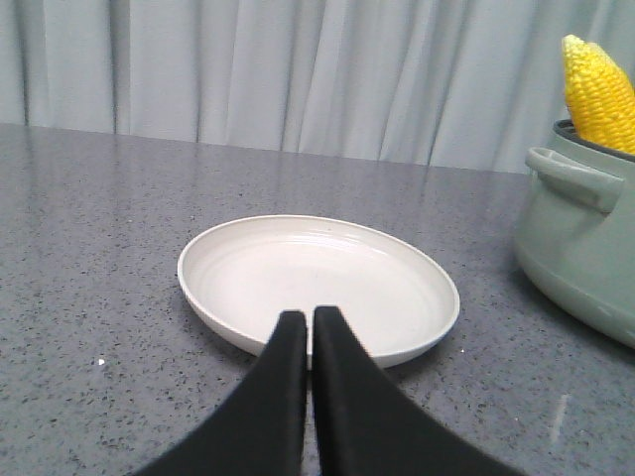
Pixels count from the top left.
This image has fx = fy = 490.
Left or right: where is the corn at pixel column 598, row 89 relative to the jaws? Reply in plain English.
For alignment with the corn at pixel column 598, row 89, the direction of travel is right.
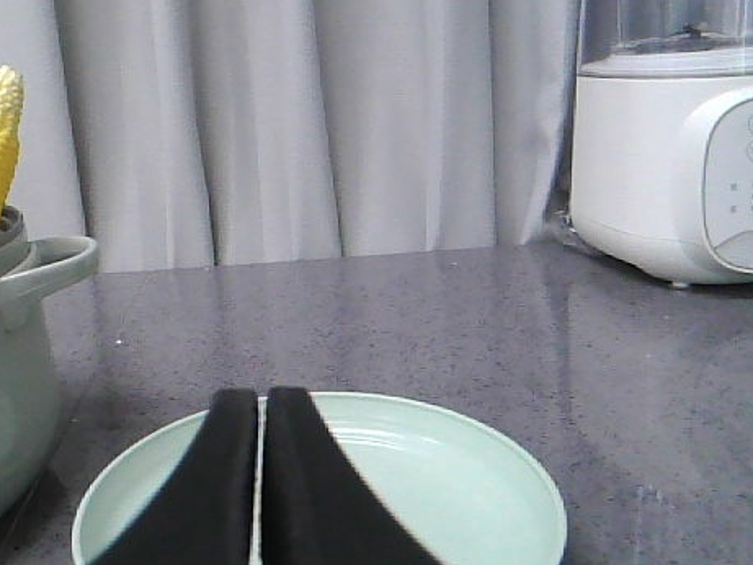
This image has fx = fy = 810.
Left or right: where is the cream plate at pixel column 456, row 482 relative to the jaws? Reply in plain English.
For alignment with the cream plate at pixel column 456, row 482, the direction of travel is right.
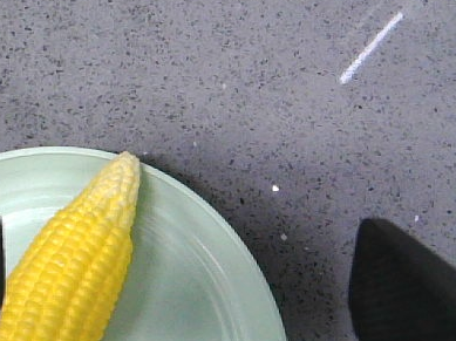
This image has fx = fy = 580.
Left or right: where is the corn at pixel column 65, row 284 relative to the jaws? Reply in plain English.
For alignment with the corn at pixel column 65, row 284, the direction of travel is left.
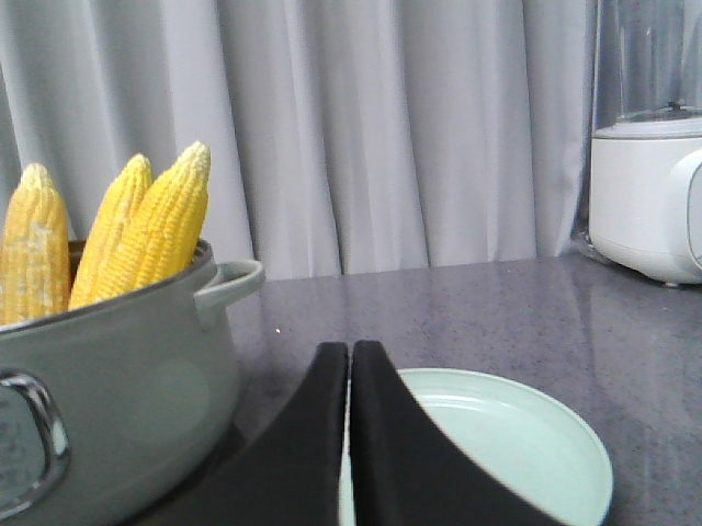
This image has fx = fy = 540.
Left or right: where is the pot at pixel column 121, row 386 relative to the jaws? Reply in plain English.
For alignment with the pot at pixel column 121, row 386, the direction of travel is left.
